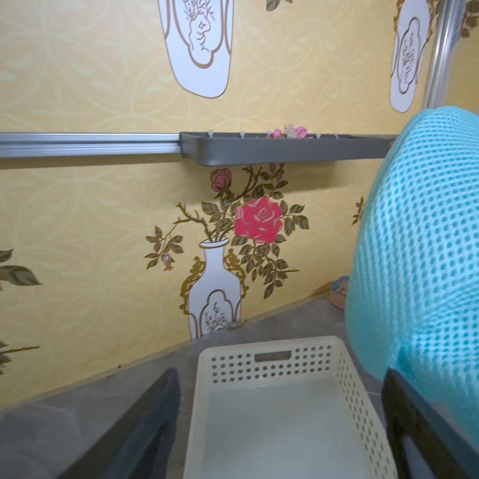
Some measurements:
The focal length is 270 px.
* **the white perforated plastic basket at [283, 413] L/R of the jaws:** right
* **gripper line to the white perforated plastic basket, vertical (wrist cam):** 36.7 cm down
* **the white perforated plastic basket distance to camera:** 44.7 cm
